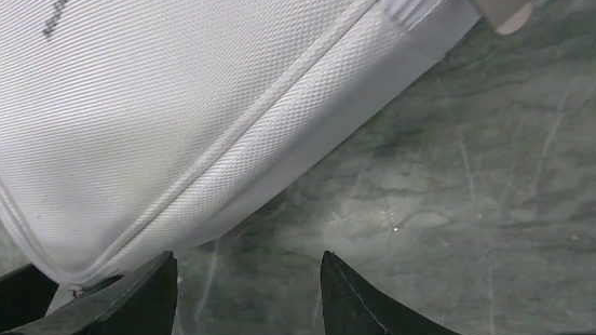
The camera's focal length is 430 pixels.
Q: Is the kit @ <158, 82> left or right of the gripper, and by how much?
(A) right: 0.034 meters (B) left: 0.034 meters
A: (B) left: 0.034 meters
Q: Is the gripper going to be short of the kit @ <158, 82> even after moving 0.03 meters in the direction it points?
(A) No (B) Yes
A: (B) Yes
